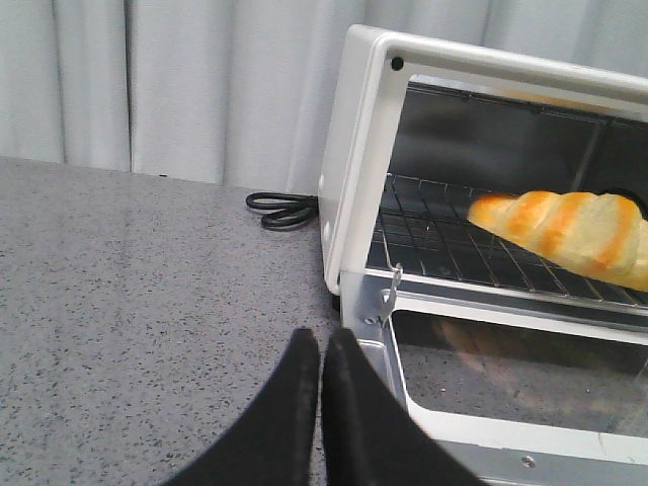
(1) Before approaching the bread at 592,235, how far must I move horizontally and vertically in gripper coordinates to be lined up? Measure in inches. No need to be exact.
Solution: 7 inches to the right / 2 inches down.
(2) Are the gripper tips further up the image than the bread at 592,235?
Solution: No.
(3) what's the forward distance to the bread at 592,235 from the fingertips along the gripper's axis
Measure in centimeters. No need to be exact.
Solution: About 20 centimeters.
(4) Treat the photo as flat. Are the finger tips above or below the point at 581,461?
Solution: Above.
